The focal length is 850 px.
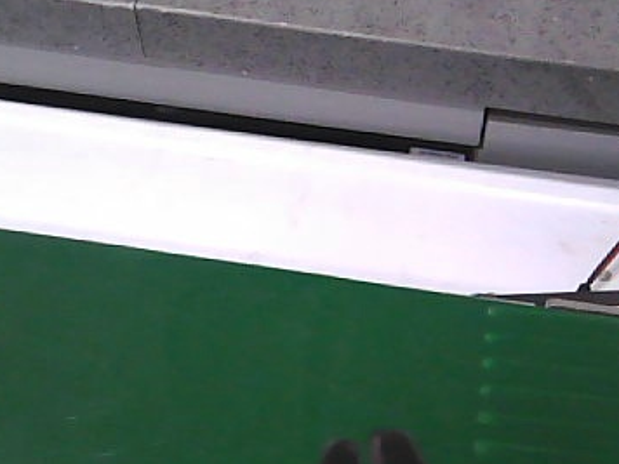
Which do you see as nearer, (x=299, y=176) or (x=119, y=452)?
(x=119, y=452)

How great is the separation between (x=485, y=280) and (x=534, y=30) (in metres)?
0.159

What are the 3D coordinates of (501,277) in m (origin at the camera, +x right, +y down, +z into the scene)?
(0.114, 0.027, 0.502)

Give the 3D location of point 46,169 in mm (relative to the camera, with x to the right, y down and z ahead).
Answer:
(-170, -40, 571)

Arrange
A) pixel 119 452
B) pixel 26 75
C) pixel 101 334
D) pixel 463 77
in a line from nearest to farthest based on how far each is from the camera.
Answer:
1. pixel 119 452
2. pixel 101 334
3. pixel 463 77
4. pixel 26 75

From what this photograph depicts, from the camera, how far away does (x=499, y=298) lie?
411mm

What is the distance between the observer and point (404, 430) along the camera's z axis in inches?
13.93

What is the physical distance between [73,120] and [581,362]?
389 millimetres

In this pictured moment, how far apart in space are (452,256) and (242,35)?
18.9cm

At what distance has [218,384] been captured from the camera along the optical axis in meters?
0.372

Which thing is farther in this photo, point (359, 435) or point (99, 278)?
point (99, 278)

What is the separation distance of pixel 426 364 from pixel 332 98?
0.248m

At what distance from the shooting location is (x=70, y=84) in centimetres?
60.6

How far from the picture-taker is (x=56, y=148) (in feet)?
1.921

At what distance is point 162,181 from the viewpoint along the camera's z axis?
56.3cm

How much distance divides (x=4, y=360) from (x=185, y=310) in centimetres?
8.0

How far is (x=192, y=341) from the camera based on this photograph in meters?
0.389

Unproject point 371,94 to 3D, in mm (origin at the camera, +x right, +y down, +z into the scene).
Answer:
(40, -88, 550)

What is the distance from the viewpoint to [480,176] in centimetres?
56.7

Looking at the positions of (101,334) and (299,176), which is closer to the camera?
(101,334)

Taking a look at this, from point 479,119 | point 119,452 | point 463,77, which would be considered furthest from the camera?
point 479,119

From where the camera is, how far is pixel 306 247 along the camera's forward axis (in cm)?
52.0

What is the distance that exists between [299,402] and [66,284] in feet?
0.425
